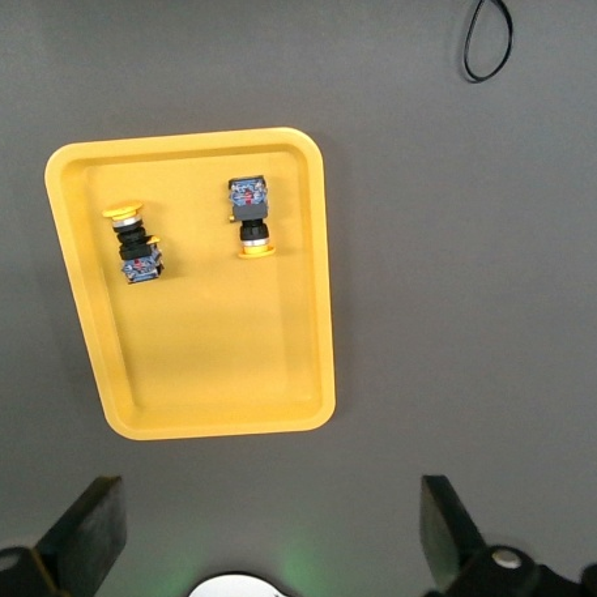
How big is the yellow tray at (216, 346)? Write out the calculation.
True span: about 33.6 cm
Edges: (181, 136), (203, 436)
Span in pixels = sqrt((203 - 181)^2 + (436 - 136)^2) = 301 px
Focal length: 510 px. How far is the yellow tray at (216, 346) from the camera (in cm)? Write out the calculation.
Distance from the camera = focal length * true span / span in pixels = 510 * 33.6 / 301 = 56.9 cm
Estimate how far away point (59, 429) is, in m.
0.63
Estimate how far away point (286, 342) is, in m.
0.58
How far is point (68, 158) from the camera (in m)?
0.47
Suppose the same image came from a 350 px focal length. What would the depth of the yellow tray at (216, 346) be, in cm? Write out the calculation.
Distance from the camera = focal length * true span / span in pixels = 350 * 33.6 / 301 = 39.1 cm
